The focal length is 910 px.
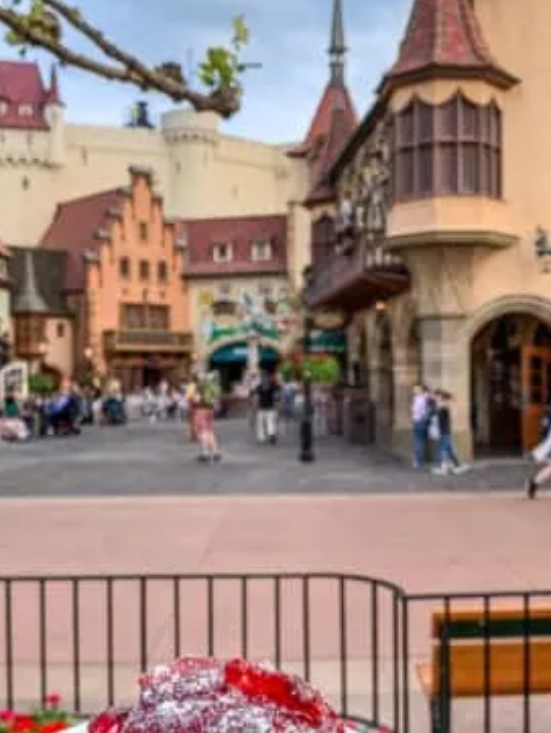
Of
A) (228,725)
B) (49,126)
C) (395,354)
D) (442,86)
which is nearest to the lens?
(228,725)

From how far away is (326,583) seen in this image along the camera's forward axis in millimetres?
8193

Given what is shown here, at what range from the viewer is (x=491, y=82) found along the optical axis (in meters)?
18.2

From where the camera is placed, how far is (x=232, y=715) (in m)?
1.45

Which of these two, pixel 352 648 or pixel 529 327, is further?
pixel 529 327

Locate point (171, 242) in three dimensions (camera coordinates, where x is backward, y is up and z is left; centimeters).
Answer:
(-5950, 801, 672)

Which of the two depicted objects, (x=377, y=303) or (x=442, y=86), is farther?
(x=377, y=303)

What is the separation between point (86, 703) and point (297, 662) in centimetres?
144

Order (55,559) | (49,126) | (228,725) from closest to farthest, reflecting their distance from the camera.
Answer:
(228,725) < (55,559) < (49,126)

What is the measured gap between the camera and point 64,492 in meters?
15.0

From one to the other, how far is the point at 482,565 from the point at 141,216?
167 ft

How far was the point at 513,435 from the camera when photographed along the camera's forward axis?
22379 millimetres

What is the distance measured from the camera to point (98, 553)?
9.65 m

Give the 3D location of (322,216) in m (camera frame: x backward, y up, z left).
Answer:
(-31.29, 5.11, -1.60)

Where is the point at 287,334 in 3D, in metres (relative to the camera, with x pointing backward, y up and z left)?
(-53.53, 1.88, -0.72)

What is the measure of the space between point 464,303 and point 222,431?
15.1 m

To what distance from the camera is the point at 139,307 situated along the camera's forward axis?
186 feet

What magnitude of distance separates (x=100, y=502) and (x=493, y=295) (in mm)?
9413

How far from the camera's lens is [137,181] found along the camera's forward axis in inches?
2241

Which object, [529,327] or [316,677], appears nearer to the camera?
[316,677]

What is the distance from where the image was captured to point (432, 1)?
18.4 metres

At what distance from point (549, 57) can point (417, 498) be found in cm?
1029

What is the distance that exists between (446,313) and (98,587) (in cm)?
1179
